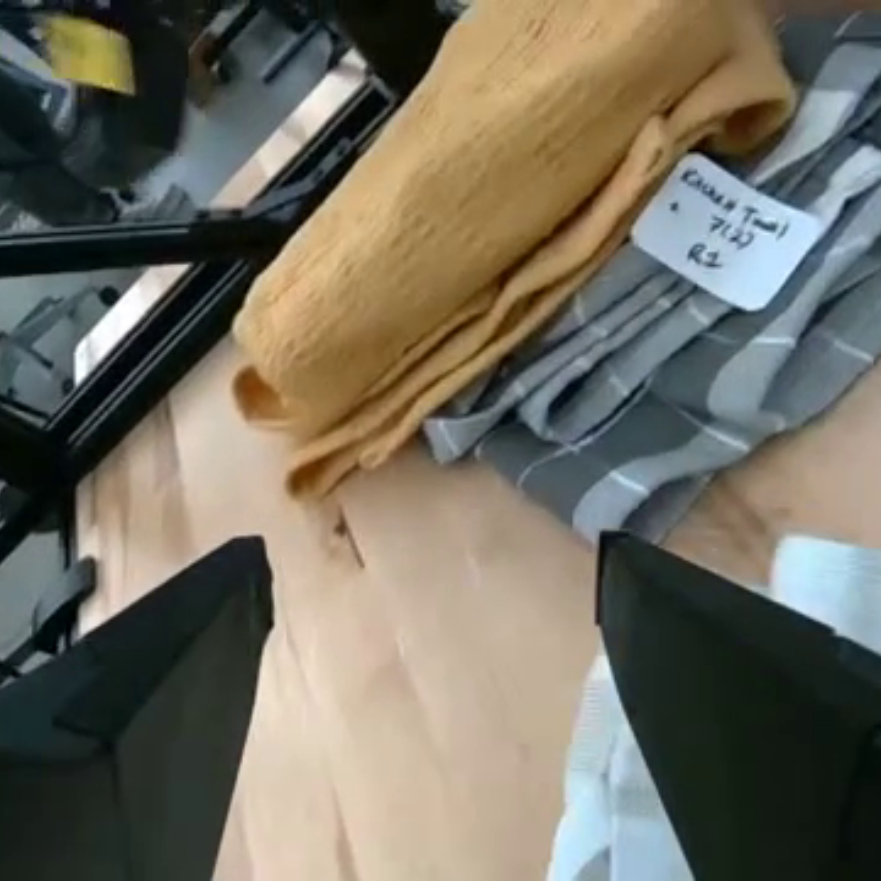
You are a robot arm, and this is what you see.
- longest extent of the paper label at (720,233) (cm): 5
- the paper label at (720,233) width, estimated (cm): 4
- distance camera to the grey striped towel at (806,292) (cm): 23
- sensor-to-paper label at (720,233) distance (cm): 25
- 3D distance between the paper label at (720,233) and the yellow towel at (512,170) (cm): 7
